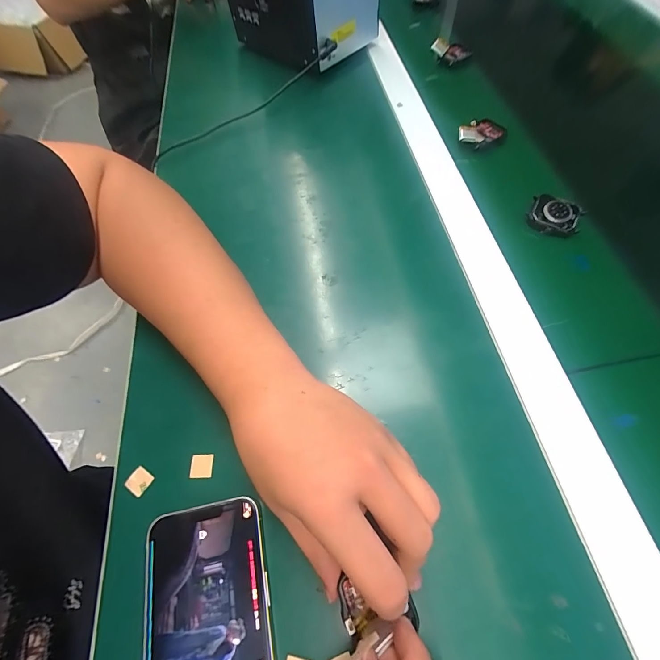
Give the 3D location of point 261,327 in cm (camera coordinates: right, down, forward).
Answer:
(-4.8, -0.2, 23.5)

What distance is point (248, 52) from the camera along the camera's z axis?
49.8cm

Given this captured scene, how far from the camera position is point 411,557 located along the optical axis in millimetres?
163

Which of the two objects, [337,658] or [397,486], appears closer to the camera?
[397,486]

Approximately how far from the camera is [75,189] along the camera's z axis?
23.8 cm

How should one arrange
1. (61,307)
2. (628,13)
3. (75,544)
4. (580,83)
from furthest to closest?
(61,307)
(580,83)
(628,13)
(75,544)

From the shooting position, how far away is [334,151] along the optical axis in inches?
15.84

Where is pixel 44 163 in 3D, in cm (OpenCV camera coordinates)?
(-19.3, -11.3, 22.6)

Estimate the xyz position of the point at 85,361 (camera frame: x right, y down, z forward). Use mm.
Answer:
(-833, 107, 1138)

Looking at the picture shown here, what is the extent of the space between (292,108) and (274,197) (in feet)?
0.51

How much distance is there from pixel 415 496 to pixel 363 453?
3.9 centimetres

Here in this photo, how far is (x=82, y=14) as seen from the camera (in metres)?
0.73

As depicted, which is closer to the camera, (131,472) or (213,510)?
(213,510)

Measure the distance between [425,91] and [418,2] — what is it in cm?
17.8

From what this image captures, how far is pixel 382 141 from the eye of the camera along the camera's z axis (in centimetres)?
39.5

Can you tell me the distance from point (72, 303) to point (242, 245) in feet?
4.51

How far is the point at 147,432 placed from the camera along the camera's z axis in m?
0.25

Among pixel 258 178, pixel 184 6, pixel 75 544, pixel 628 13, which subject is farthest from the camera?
pixel 628 13

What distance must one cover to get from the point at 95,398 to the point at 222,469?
42.15 inches

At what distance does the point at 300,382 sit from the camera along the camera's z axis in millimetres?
209

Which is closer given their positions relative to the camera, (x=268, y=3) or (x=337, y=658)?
(x=337, y=658)

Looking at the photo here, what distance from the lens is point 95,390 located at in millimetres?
1080

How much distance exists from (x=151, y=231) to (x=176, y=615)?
246 millimetres
